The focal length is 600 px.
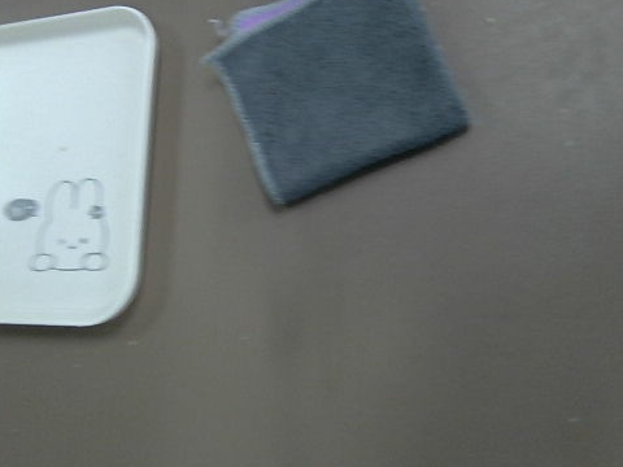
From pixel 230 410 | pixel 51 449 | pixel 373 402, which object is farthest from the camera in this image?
pixel 51 449

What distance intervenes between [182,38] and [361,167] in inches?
6.41

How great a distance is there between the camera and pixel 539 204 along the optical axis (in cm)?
31.7

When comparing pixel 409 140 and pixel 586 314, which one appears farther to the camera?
pixel 409 140

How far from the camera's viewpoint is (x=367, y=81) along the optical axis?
0.346m

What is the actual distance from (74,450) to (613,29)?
39.1 cm

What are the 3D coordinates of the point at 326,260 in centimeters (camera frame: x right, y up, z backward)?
(0.8, -1.5, -34.3)

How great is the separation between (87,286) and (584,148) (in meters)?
0.302

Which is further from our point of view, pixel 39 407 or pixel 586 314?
pixel 39 407

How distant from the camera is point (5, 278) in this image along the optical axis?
1.316 feet

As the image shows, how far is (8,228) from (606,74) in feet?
1.267

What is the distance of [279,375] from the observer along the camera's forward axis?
1.106 ft

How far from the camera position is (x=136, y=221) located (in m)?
0.378

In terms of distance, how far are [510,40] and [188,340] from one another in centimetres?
25.3

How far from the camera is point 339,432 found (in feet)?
1.057

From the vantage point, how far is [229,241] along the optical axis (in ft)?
1.188

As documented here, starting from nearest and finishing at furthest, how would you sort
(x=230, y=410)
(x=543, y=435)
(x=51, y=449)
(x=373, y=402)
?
(x=543, y=435)
(x=373, y=402)
(x=230, y=410)
(x=51, y=449)

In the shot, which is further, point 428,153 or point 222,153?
point 222,153

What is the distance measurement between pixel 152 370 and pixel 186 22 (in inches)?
9.14

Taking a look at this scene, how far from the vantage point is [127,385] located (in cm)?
36.2

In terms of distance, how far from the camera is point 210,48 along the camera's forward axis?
0.395 m

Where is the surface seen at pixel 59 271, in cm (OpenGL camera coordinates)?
(-16.6, -2.5, -39.0)

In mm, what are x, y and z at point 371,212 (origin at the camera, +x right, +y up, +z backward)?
(34, 12, -341)
